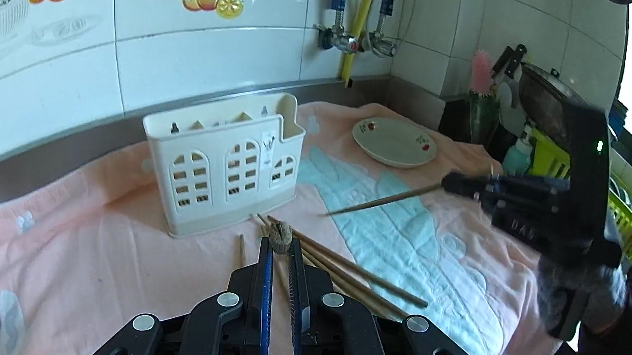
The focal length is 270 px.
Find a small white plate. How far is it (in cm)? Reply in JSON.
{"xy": [393, 141], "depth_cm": 55.9}
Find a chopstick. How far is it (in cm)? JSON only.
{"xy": [309, 241], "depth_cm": 33.2}
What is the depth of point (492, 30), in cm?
54.2
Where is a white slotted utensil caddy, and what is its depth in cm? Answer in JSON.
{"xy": [225, 161], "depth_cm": 29.3}
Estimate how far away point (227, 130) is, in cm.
27.2
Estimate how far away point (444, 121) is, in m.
0.578
